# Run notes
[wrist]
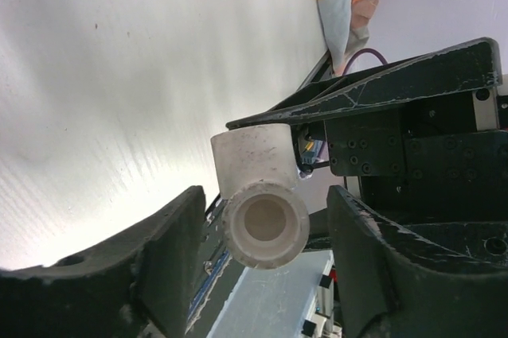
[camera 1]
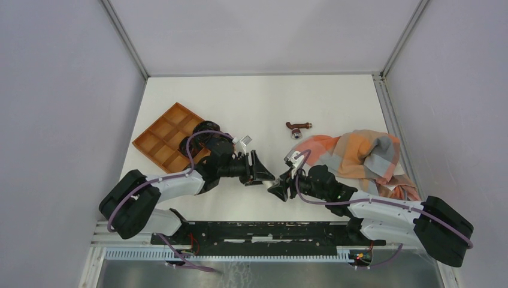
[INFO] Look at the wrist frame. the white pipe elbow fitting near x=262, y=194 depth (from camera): 13.4 cm
